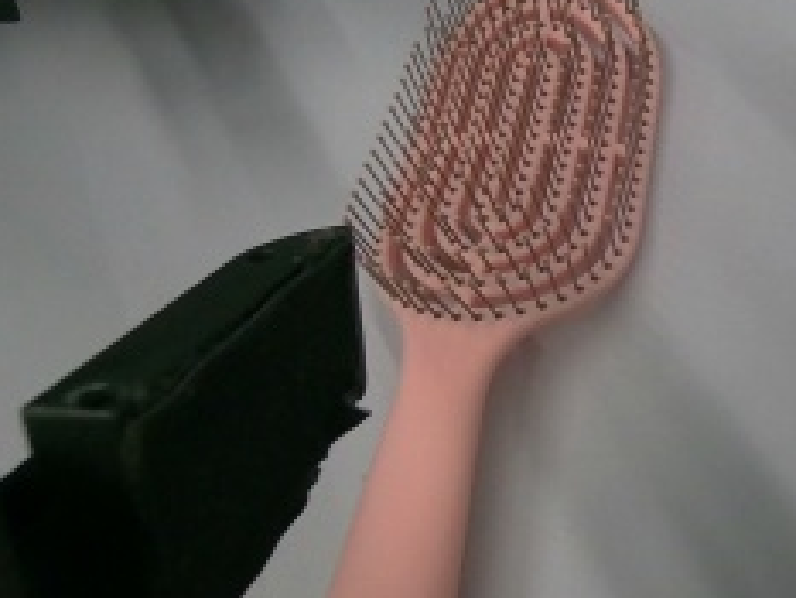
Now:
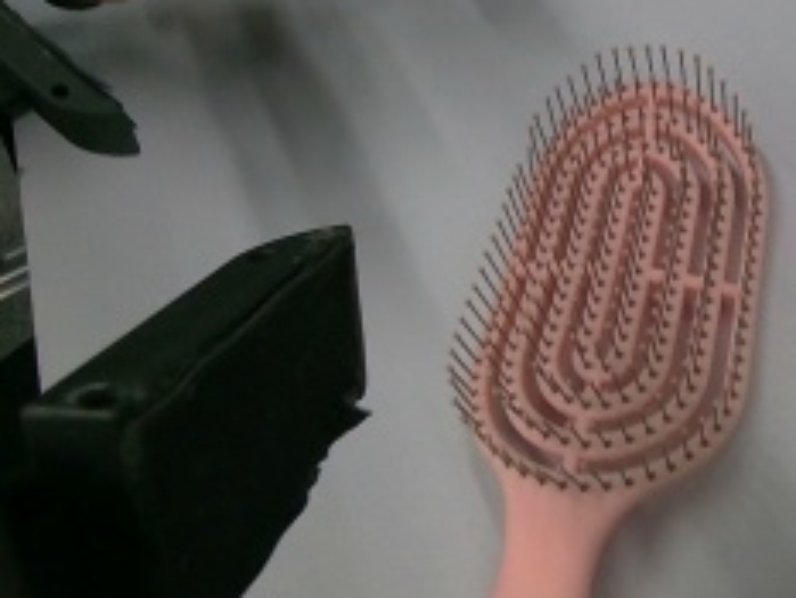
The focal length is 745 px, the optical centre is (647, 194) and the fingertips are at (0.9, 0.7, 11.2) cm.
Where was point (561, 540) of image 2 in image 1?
[454, 365]
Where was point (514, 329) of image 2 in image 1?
[416, 196]
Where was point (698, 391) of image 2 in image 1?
[590, 235]
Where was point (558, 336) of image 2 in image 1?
[457, 197]
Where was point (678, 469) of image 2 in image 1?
[568, 300]
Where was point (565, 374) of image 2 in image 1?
[463, 227]
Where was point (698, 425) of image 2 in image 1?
[589, 264]
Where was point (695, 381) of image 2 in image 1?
[586, 227]
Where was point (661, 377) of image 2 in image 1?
[554, 225]
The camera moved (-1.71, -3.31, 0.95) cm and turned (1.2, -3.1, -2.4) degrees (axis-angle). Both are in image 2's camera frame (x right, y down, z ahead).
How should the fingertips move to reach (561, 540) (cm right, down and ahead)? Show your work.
In image 1: (454, 365)
Lens distortion: small
With the camera's turn undone = (454, 365) rotated by (-1.2, 3.1, 2.4) degrees = (488, 372)
Shift in y = 372 - 540 = -168 px
Pixels from centre = 372 - 194 = 178 px
Depth = (focal length * move down - pixels from centre * move ahead) / shift = (745 * (-3.31) - 178 * 0.95) / (-168) = (-2465.95 - 169.1) / (-168) = -2635.05 / (-168) = 15.7 cm
Right of the camera = (x - centre x) * depth / focal length = (561 - 647) * 15.7 / 745 = -1.8 cm
Down from the camera = (y - centre y) * depth / focal length = (540 - 194) * 15.7 / 745 = 7.3 cm
From the fingertips = (right, down, depth) - fingertips = (-1.8, 7.3, 15.7) - (0.9, 0.7, 11.2) = (-2.7, 6.6, 4.5) cm
Would closing now pinch that exact spot? no
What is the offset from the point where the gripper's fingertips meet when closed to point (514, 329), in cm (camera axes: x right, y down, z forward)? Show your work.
In image 1: (416, 196)
Lens distortion: small
With the camera's turn undone = (416, 196) rotated by (-1.2, 3.1, 2.4) degrees = (459, 203)
Shift in y = 203 - 329 = -126 px
Pixels from centre = 203 - 194 = 9 px
Depth = (focal length * move down - pixels from centre * move ahead) / shift = (745 * (-3.31) - 9 * 0.95) / (-126) = (-2465.95 - 8.55) / (-126) = -2474.5 / (-126) = 19.6 cm
Right of the camera = (x - centre x) * depth / focal length = (514 - 647) * 19.6 / 745 = -3.5 cm
Down from the camera = (y - centre y) * depth / focal length = (329 - 194) * 19.6 / 745 = 3.6 cm
From the fingertips = (right, down, depth) - fingertips = (-3.5, 3.6, 19.6) - (0.9, 0.7, 11.2) = (-4.4, 2.9, 8.4) cm
Would closing now pinch that exact spot? no
